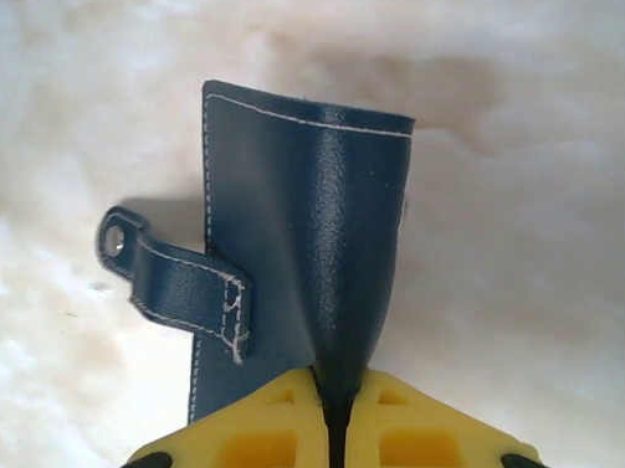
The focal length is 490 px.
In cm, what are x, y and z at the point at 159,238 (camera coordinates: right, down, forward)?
(-5.1, 0.2, 16.6)

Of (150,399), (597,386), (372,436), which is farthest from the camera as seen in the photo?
(150,399)

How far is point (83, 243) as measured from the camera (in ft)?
0.561

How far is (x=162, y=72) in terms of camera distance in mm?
165

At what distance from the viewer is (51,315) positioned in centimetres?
17.3

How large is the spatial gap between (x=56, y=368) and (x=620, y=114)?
0.200 meters

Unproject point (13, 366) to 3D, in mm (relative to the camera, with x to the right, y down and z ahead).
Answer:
(-105, 46, 176)

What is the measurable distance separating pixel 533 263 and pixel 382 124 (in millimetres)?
92

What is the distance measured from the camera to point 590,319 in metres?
0.140

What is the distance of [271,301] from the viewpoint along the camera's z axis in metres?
0.125

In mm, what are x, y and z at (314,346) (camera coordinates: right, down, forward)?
(0, 19, 83)

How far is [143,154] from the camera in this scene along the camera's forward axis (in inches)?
6.56

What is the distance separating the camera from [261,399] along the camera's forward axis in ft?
0.264

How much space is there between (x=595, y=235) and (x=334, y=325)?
10.1 cm

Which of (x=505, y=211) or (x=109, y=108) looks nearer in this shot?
(x=505, y=211)

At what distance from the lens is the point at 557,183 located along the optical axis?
0.464 ft

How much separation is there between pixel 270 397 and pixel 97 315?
0.365 feet

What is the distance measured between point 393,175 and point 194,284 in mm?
78

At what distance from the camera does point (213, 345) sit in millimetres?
148

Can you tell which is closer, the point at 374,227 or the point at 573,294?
the point at 374,227

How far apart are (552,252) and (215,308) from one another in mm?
99

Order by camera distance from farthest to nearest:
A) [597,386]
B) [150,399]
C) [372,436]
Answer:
1. [150,399]
2. [597,386]
3. [372,436]
